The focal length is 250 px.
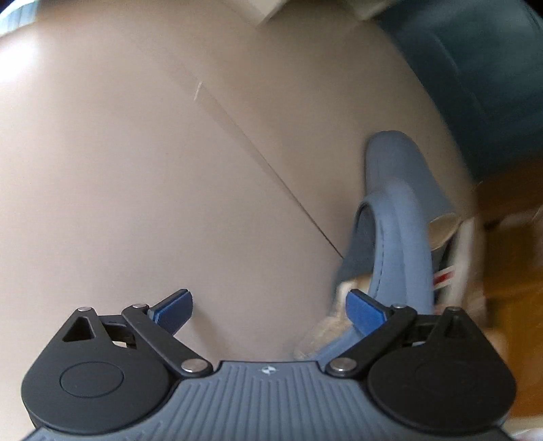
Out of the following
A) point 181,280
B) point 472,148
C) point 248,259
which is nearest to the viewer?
point 181,280

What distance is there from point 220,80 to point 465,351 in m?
0.292

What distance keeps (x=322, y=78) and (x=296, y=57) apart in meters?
0.055

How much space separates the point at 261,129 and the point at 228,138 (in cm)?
4.3

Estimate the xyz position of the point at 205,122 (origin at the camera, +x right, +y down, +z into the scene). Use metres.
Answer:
(-0.059, -0.099, 0.211)

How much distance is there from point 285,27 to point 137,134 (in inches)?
14.61

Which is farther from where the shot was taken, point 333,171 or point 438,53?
point 438,53

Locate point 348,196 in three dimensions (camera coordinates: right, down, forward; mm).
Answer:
(98, -42, 299)

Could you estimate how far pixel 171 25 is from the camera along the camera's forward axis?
21.4 cm

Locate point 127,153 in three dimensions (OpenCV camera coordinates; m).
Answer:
(-0.110, -0.060, 0.166)

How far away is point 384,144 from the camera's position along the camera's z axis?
29.5 centimetres

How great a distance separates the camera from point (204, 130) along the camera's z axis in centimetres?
20.9

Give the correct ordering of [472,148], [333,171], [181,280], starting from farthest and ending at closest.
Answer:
1. [472,148]
2. [333,171]
3. [181,280]

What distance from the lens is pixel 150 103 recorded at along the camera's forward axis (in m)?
0.184

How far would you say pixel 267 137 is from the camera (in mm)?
249

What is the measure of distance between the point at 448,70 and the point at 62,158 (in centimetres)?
120.6

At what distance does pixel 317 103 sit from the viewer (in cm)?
31.8

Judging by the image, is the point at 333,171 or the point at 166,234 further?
the point at 333,171

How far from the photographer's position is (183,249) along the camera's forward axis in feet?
0.579

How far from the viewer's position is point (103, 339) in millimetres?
63

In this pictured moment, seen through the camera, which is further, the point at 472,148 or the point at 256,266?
the point at 472,148

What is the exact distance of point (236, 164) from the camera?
0.219 meters

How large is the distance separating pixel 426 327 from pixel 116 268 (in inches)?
7.06
